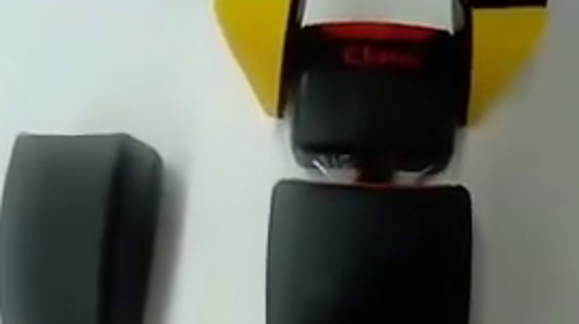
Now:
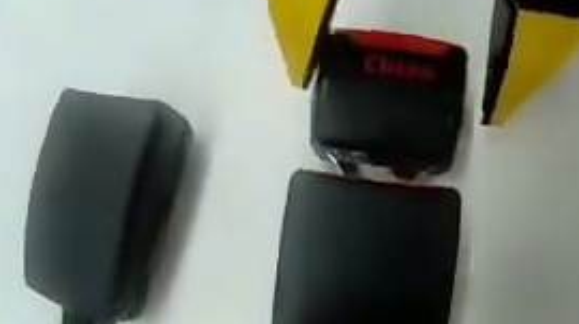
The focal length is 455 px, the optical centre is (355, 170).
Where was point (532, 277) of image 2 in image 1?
[551, 269]
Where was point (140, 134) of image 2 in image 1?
[106, 172]
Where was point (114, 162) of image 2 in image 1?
[81, 207]
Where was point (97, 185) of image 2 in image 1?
[67, 236]
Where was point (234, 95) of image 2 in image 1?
[203, 116]
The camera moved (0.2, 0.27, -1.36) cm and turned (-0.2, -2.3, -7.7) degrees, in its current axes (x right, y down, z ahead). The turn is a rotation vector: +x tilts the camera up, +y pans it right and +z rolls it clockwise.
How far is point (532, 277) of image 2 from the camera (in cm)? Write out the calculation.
Match in image 1: (551, 269)
Lens distortion: too large to triangulate
Estimated depth ≈ 14.2 cm
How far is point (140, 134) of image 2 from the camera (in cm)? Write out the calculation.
Match in image 1: (106, 172)
Lens distortion: too large to triangulate
Estimated depth ≈ 13.1 cm
